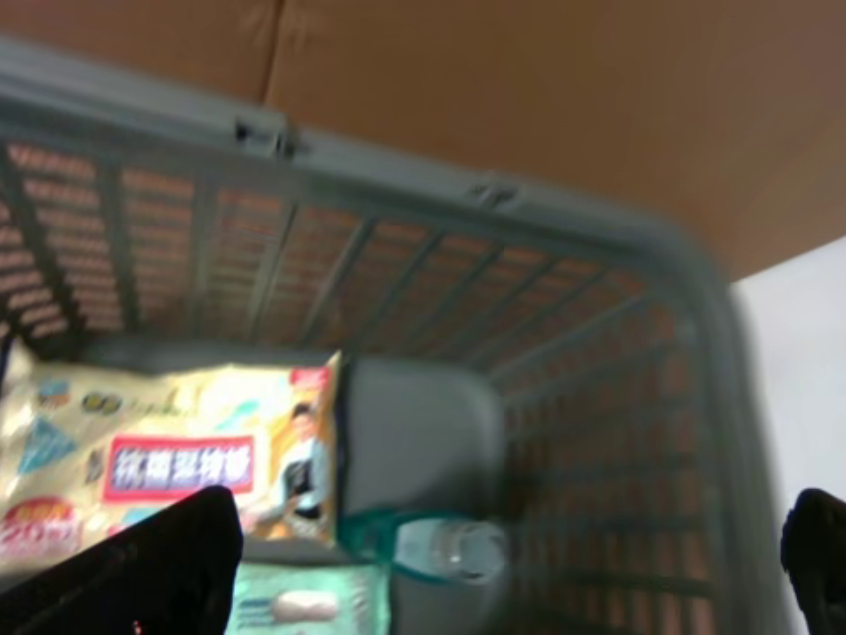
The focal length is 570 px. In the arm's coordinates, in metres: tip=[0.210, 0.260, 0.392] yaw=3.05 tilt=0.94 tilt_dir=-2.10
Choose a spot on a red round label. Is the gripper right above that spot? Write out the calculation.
Red round label: pixel (39, 526)
Going straight down, the gripper lands at: (244, 527)
Error right in the picture ≈ -0.105 m
Error up in the picture ≈ -0.002 m
Picture right, in the arm's axes = (cos(yaw), sin(yaw)) = (cos(3.05), sin(3.05)) = (-0.996, 0.091)
Picture up, in the arm's axes = (-sin(yaw), cos(yaw)) = (-0.091, -0.996)
Move = error right * picture right + error up * picture up = -0.105 * (-0.996, 0.091) + (-0.002) * (-0.091, -0.996) = (0.105, -0.008) m
New position = tip + move = (0.210, 0.260) + (0.105, -0.008) = (0.315, 0.252) m
Distance to move = sqrt(0.105^2 + (-0.008)^2) = 0.105 m
Lined up (within 0.02 m)? 0.105 >= 0.02, so no
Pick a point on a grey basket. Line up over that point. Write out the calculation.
Grey basket: pixel (177, 235)
Going straight down, the gripper lands at: (244, 527)
Error right in the picture ≈ -0.067 m
Error up in the picture ≈ 0.136 m
Picture right, in the arm's axes = (cos(yaw), sin(yaw)) = (cos(3.05), sin(3.05)) = (-0.996, 0.091)
Picture up, in the arm's axes = (-sin(yaw), cos(yaw)) = (-0.091, -0.996)
Move = error right * picture right + error up * picture up = -0.067 * (-0.996, 0.091) + 0.136 * (-0.091, -0.996) = (0.054, -0.142) m
New position = tip + move = (0.210, 0.260) + (0.054, -0.142) = (0.264, 0.118) m
Distance to move = sqrt(0.054^2 + (-0.142)^2) = 0.152 m
Already lined up (within 0.02 m)? 0.152 >= 0.02, so no
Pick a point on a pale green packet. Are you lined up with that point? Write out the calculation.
Pale green packet: pixel (298, 600)
Going straight down, the gripper lands at: (244, 527)
Error right in the picture ≈ 0.041 m
Error up in the picture ≈ -0.044 m
Picture right, in the arm's axes = (cos(yaw), sin(yaw)) = (cos(3.05), sin(3.05)) = (-0.996, 0.091)
Picture up, in the arm's axes = (-sin(yaw), cos(yaw)) = (-0.091, -0.996)
Move = error right * picture right + error up * picture up = 0.041 * (-0.996, 0.091) + (-0.044) * (-0.091, -0.996) = (-0.037, 0.048) m
New position = tip + move = (0.210, 0.260) + (-0.037, 0.048) = (0.173, 0.308) m
Distance to move = sqrt((-0.037)^2 + 0.048^2) = 0.061 m
Lined up (within 0.02 m)? 0.061 >= 0.02, so no
